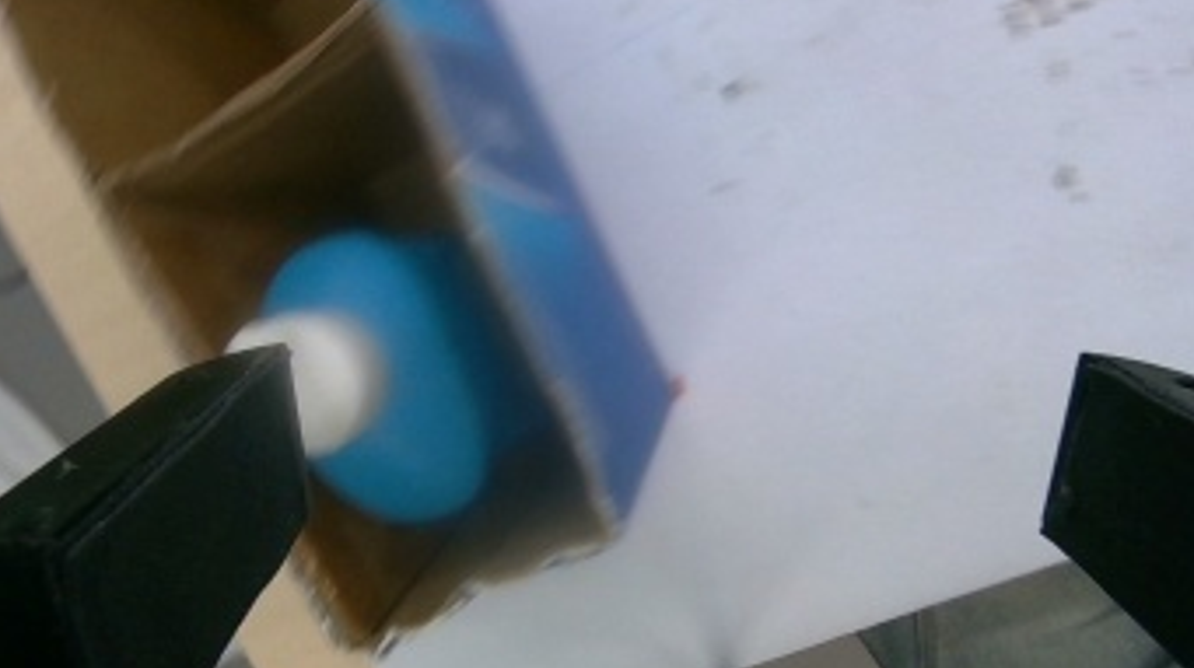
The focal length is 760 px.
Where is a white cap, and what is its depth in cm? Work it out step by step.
Location: (337, 372)
Edge pixels: (277, 314), (362, 426)
Size in pixels = sqrt((362 - 277)^2 + (426 - 314)^2) = 141 px
Actual size: about 3.3 cm
Depth = focal length * actual size / size in pixels = 760 * 3.3 / 141 = 17.8 cm
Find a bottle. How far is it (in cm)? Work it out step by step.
Location: (414, 389)
Edge pixels: (307, 245), (479, 487)
Size in pixels = sqrt((479 - 307)^2 + (487 - 245)^2) = 297 px
Actual size: about 8.2 cm
Depth = focal length * actual size / size in pixels = 760 * 8.2 / 297 = 21.0 cm
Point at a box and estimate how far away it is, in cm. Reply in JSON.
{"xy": [285, 106], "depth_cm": 21.1}
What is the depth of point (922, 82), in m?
0.318
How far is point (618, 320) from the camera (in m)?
0.313
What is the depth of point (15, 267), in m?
1.173
